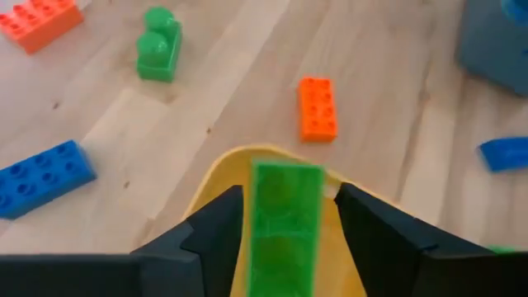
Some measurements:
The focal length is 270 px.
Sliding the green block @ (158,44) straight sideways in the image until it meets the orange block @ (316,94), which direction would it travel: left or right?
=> Right.
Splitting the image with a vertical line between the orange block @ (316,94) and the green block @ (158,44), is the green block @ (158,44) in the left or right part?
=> Left.
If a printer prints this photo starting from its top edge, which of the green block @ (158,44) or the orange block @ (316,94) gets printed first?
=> The green block.
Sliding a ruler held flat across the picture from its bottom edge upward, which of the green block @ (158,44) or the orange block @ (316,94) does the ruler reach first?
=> The orange block.
